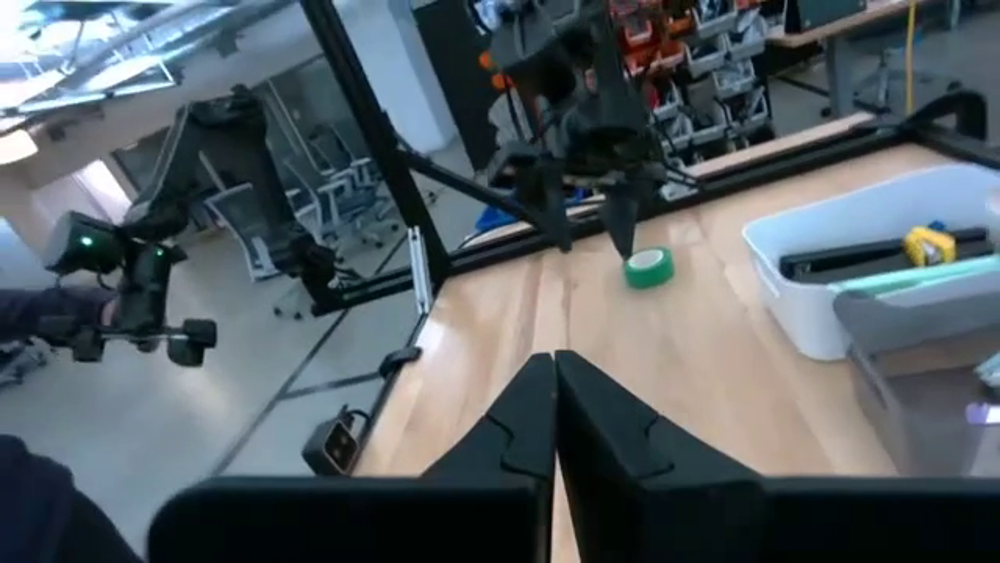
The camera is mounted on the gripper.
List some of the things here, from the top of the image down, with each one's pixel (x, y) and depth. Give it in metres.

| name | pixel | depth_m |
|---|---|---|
| gray storage bin | [722, 22] | 2.072 |
| gray storage bin | [747, 38] | 2.071 |
| wooden desk | [839, 60] | 2.360 |
| gray storage bin | [699, 64] | 2.126 |
| office chair | [875, 93] | 3.054 |
| gray storage bin | [757, 116] | 2.215 |
| gray storage bin | [714, 125] | 2.234 |
| office chair | [349, 188] | 4.554 |
| white plastic bin | [958, 196] | 0.452 |
| yellow tape measure | [925, 246] | 0.418 |
| wooden desk | [703, 349] | 0.488 |
| gray storage bin | [916, 382] | 0.368 |
| black power adapter | [333, 449] | 0.509 |

